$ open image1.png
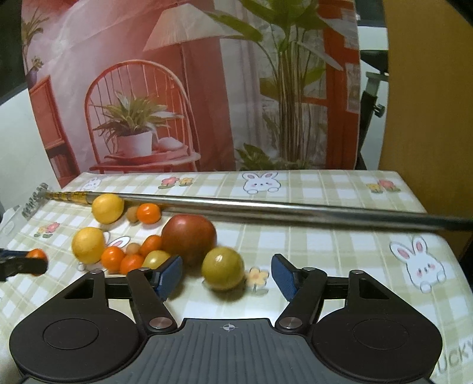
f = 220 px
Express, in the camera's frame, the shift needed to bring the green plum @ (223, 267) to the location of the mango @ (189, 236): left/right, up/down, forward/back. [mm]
Left: 40 mm, up: 29 mm and forward: 30 mm
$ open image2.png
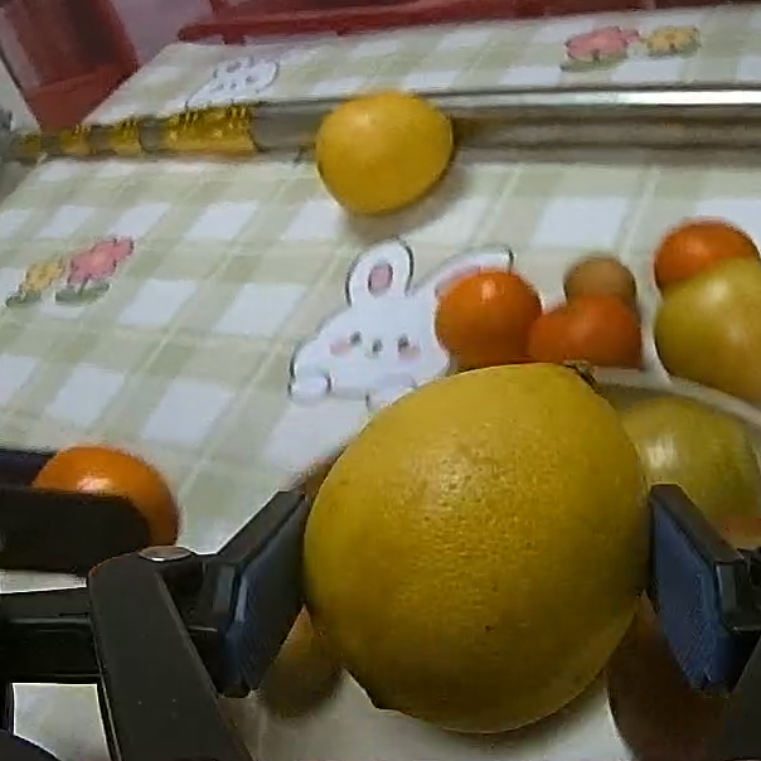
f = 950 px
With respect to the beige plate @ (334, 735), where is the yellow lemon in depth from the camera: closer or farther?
Closer
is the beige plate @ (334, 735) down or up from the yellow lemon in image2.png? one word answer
Down
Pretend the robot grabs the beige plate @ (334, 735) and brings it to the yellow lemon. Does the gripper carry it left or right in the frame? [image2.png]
Right
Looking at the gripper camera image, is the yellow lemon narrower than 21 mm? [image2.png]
No
